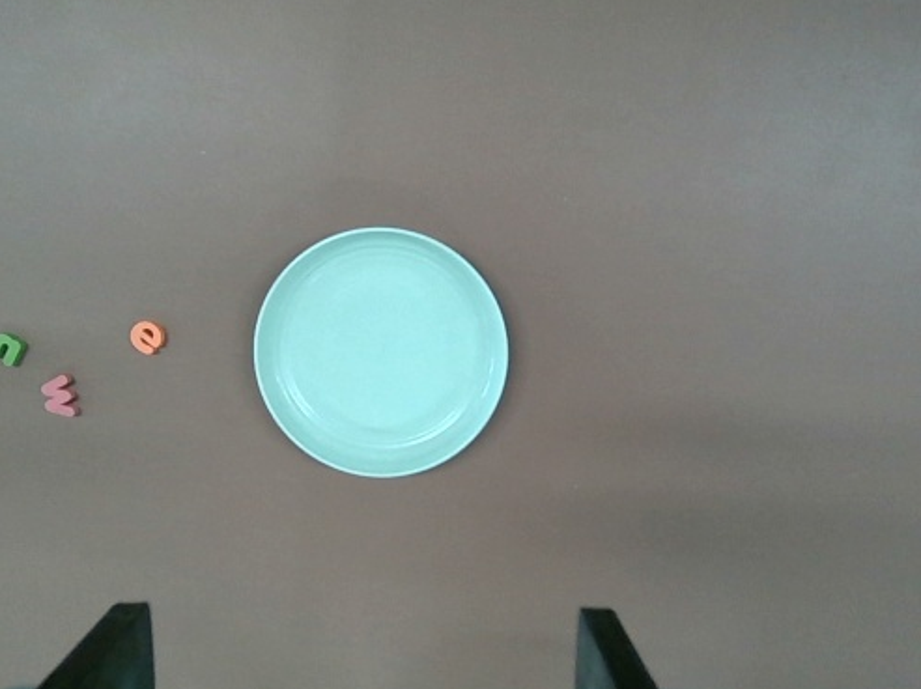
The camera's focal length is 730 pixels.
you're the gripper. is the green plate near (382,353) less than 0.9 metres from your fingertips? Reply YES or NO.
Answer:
YES
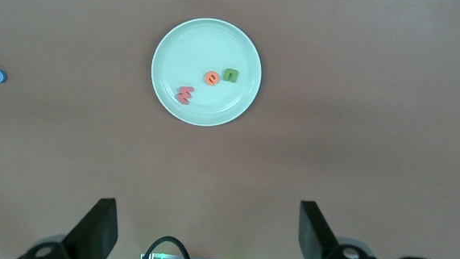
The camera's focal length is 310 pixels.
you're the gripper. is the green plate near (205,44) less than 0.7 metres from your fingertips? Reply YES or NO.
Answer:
YES
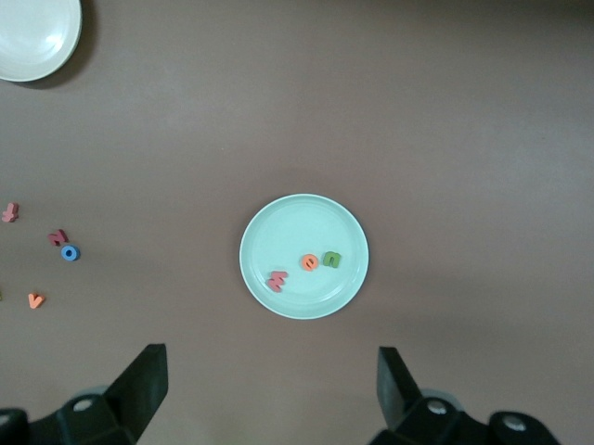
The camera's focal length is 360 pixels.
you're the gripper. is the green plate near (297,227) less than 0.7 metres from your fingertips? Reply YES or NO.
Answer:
YES
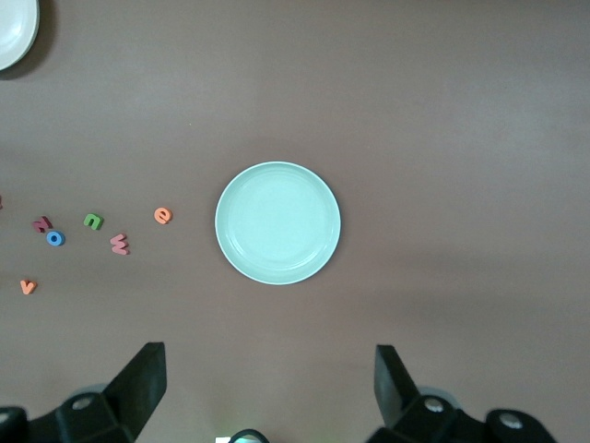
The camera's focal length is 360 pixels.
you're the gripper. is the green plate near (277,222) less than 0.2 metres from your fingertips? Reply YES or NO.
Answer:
NO
